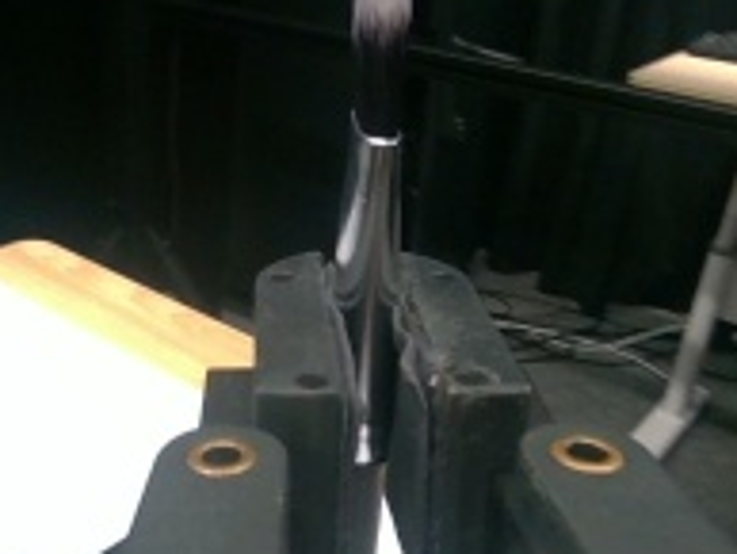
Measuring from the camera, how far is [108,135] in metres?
1.566

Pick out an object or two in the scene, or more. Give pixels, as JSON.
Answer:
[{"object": "slim makeup brush", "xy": [364, 139]}]

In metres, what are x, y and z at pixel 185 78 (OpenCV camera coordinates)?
(-0.343, -0.369, 1.511)

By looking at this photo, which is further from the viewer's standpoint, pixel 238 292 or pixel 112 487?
pixel 238 292

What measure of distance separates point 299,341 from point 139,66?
1496mm

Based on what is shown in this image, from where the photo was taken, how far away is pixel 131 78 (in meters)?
1.475

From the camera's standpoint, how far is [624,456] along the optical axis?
0.239ft

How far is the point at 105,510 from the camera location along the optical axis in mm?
407

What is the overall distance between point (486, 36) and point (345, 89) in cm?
42.8

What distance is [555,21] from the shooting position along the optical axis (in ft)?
6.577

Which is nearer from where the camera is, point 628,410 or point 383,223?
point 383,223

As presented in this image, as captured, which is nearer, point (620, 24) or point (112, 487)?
point (112, 487)

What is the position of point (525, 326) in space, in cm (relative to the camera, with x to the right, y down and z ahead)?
(36.8, 11.9, 204.6)

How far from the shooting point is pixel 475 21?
1.717 metres

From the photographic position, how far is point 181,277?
164.2 centimetres

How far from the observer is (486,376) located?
8.1cm

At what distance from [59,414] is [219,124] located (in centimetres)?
109.4

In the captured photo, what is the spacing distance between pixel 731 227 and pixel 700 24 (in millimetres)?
537
